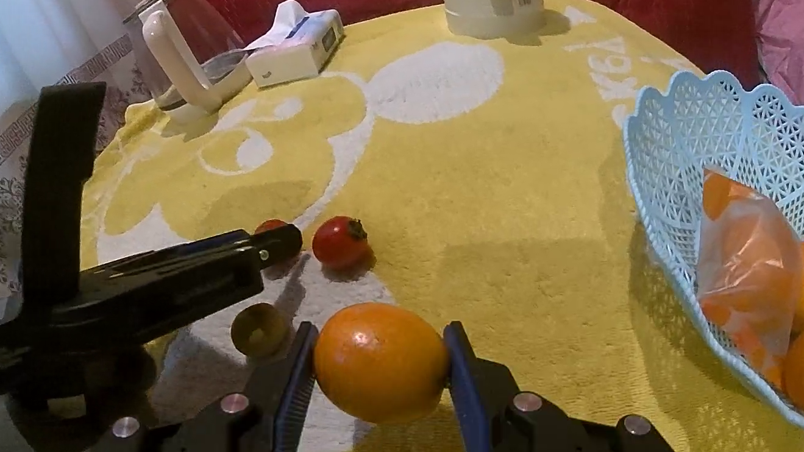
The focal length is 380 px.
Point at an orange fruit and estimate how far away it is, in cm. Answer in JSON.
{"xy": [380, 360], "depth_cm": 9.9}
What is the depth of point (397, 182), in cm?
24.8
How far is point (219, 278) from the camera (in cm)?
13.8
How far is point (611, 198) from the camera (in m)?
0.19
